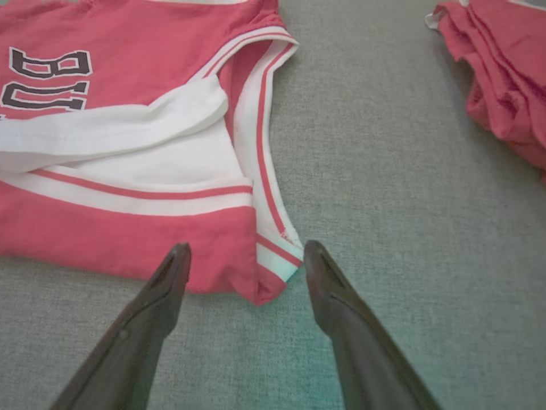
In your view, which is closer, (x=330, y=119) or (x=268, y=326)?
(x=268, y=326)

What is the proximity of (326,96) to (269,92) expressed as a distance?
0.04 m

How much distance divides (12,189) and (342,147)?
18.0 centimetres

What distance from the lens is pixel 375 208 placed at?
0.512 feet

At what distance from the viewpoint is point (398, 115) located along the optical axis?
186 millimetres

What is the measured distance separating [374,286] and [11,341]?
0.586 ft

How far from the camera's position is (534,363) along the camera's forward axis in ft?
0.43

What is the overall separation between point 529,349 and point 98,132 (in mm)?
241

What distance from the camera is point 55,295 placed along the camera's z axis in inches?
4.87

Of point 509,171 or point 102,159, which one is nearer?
point 102,159

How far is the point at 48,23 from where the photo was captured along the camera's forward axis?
21.2cm

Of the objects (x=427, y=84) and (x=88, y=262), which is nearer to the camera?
(x=88, y=262)

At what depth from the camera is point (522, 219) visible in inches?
6.33

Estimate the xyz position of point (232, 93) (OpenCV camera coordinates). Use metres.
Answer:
(-0.026, -0.070, 0.180)

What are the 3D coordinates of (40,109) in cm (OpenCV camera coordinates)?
(-14.9, -6.3, 16.7)

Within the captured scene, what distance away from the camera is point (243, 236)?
0.402 feet

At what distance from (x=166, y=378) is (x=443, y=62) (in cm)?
26.2

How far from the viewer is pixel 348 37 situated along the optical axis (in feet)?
0.73

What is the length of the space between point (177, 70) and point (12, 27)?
156 millimetres

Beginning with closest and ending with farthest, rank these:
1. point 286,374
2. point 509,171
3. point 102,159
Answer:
point 286,374 < point 102,159 < point 509,171

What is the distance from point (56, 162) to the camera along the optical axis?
0.14 m

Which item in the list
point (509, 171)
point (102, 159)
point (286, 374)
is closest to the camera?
point (286, 374)

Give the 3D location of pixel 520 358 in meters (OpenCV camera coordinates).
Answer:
(0.114, 0.071, 0.131)
